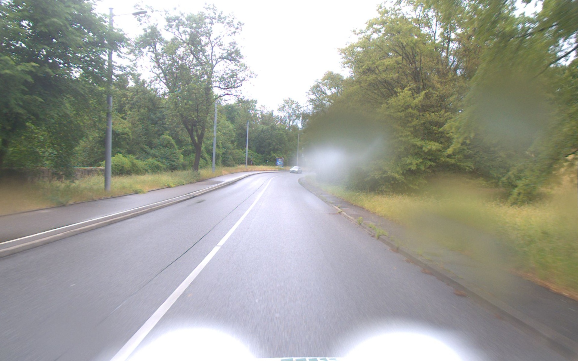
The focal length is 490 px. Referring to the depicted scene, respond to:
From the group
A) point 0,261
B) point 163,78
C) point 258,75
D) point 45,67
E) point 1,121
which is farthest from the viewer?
point 258,75

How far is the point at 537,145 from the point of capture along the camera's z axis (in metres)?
12.7

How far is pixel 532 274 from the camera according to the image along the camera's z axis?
7738 millimetres

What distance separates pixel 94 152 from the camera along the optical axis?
51.6 meters

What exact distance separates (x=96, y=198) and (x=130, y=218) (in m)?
5.83

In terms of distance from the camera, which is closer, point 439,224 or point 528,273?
point 528,273

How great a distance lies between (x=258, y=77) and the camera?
4641 centimetres

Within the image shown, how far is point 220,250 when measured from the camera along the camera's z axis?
32.9 feet

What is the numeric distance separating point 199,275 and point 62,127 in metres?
17.1

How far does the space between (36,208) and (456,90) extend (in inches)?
785

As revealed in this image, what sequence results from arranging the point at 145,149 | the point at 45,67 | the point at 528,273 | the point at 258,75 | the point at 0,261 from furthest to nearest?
1. the point at 145,149
2. the point at 258,75
3. the point at 45,67
4. the point at 0,261
5. the point at 528,273

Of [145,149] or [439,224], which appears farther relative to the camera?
[145,149]

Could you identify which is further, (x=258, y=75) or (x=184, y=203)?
(x=258, y=75)

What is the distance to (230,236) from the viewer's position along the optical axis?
480 inches

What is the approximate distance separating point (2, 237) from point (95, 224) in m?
2.89

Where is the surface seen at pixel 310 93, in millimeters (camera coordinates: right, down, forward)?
(1962, -9571, 57882)

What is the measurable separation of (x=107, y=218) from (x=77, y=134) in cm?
952

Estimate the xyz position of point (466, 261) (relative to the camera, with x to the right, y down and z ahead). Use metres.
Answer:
(3.14, 1.46, 8.82)

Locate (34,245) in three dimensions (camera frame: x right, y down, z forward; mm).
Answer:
(-5148, 1292, 9641)

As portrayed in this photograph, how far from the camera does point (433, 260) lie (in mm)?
8800

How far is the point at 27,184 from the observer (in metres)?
24.9

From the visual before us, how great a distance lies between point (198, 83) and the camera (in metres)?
48.2

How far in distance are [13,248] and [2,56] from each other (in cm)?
824
